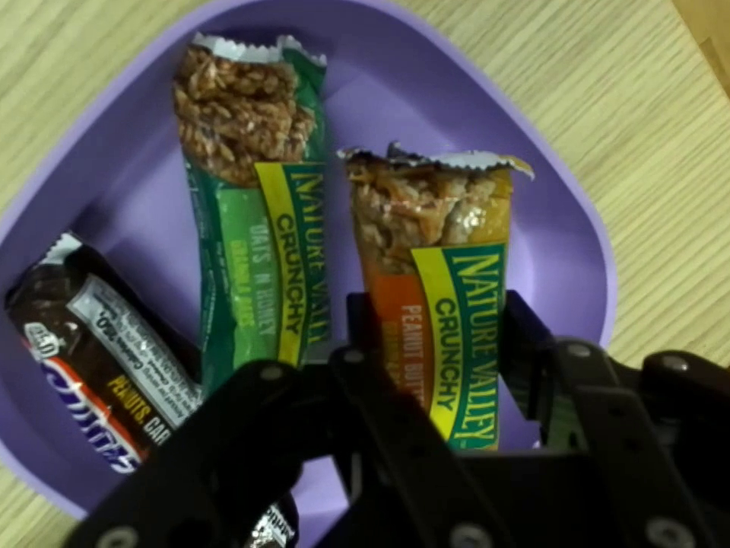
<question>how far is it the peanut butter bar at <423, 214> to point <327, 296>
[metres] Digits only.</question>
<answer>0.047</answer>
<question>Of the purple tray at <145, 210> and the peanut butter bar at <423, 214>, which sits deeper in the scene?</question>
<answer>purple tray</answer>
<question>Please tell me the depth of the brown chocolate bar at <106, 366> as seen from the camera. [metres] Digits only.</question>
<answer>0.159</answer>
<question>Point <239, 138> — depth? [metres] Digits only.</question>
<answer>0.146</answer>
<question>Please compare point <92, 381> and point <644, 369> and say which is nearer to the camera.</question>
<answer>point <644, 369></answer>
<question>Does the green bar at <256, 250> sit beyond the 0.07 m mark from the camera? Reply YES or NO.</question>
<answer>YES</answer>
